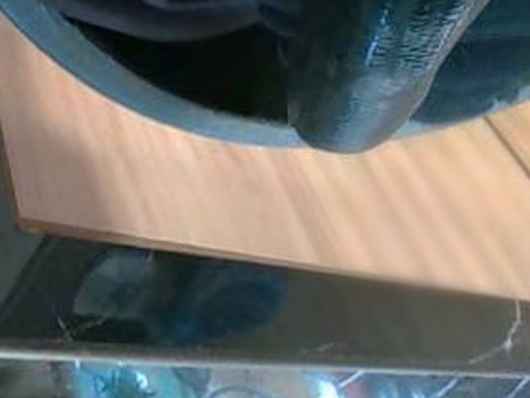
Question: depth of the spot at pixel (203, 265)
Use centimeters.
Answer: 61.5cm

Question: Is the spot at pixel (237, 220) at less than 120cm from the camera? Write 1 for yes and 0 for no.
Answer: 1

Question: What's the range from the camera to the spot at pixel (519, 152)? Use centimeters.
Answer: 138.8cm

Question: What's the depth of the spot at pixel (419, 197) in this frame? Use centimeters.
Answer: 100.5cm

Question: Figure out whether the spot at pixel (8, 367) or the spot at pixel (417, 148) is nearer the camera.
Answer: the spot at pixel (8, 367)

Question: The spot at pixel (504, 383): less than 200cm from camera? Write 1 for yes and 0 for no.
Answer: 1

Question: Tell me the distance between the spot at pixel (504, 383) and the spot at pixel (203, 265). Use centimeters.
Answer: 40.0cm

